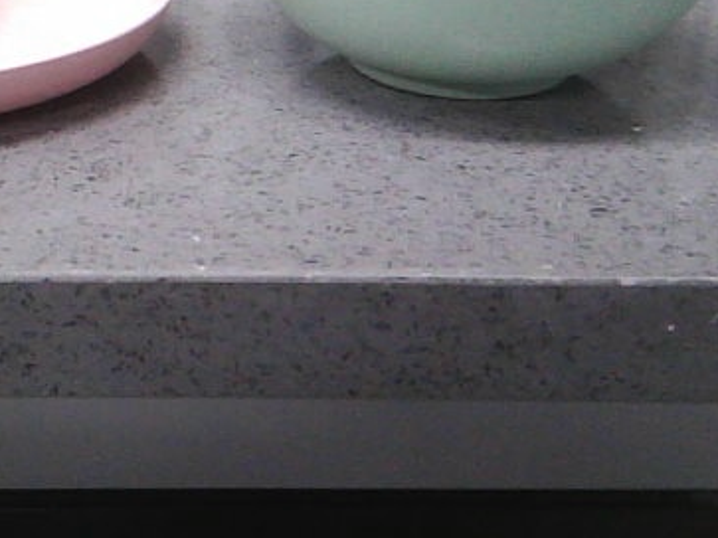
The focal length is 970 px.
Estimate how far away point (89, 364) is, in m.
0.26
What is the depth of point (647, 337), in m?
0.26
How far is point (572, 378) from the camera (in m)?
0.26
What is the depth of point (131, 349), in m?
0.26
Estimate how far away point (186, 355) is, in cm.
26.0
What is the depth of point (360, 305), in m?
0.25
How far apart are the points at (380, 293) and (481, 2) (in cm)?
9.7
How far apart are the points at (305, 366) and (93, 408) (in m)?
0.07
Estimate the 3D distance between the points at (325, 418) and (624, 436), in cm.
9.1
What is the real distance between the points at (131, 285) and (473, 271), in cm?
8.9
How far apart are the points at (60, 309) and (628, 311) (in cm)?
14.8
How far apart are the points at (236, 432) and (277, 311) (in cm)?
6.1
